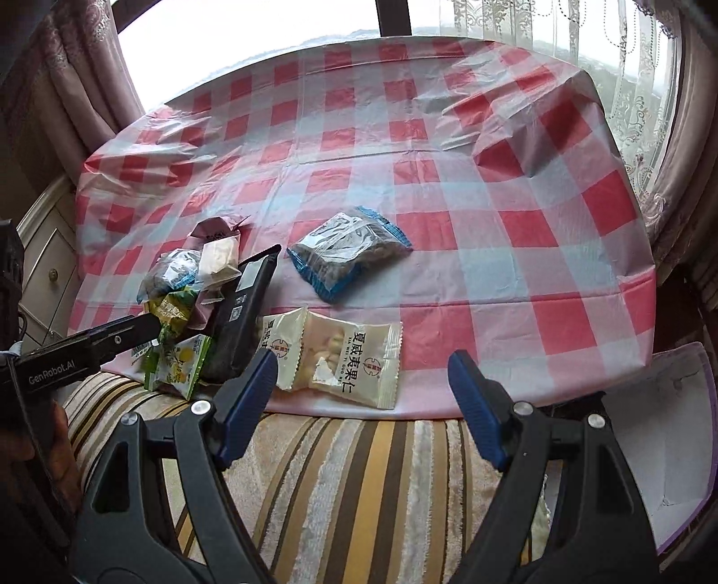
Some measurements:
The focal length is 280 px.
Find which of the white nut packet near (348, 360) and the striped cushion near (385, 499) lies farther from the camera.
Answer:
The white nut packet
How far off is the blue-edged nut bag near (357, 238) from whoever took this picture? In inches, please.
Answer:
9.3 in
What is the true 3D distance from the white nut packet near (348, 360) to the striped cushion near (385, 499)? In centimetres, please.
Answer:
9.8 cm
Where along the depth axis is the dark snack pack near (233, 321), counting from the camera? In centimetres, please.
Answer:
19.9 cm
